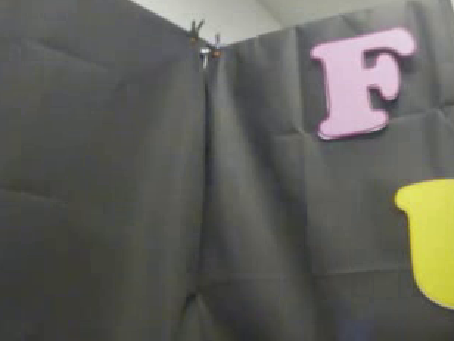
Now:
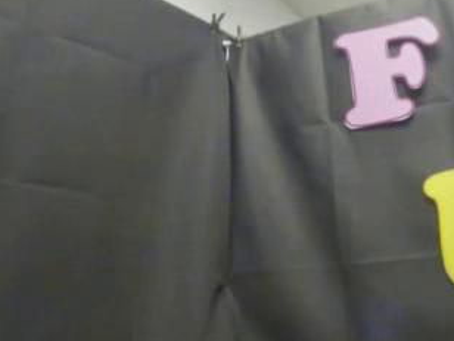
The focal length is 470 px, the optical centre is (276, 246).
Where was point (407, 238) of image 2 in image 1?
[377, 249]
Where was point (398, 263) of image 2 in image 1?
[367, 274]
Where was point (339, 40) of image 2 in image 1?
[316, 50]
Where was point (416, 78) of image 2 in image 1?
[391, 90]
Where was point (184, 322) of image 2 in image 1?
[154, 329]
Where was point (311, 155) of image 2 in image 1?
[284, 165]
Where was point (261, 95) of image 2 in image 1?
[237, 104]
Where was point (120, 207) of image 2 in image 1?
[91, 214]
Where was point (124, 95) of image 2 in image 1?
[99, 102]
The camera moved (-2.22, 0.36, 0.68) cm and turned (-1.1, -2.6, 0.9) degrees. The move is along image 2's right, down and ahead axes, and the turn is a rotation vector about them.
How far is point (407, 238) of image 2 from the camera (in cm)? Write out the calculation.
Same point in image 1: (377, 249)
Lens distortion: small
Corrected for the turn = (377, 249) rotated by (1.1, 2.6, -0.9) degrees = (400, 238)
Shift in x = 400 - 407 = -7 px, too small to triangulate
Depth ≈ 123.6 cm
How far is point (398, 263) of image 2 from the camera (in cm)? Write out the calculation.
Same point in image 1: (367, 274)
Lens distortion: too large to triangulate
Depth ≈ 124.1 cm
